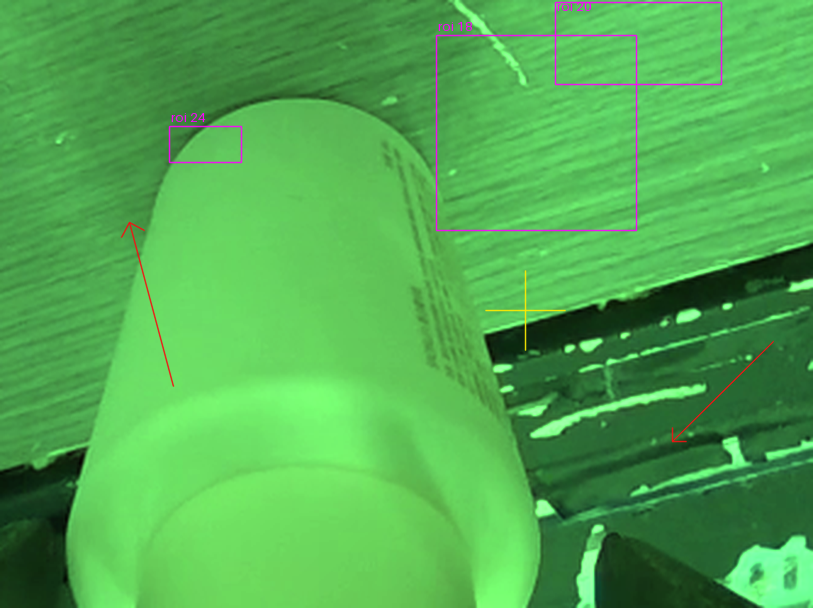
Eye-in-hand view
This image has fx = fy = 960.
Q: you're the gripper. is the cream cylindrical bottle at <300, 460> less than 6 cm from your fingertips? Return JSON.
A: {"result": true}
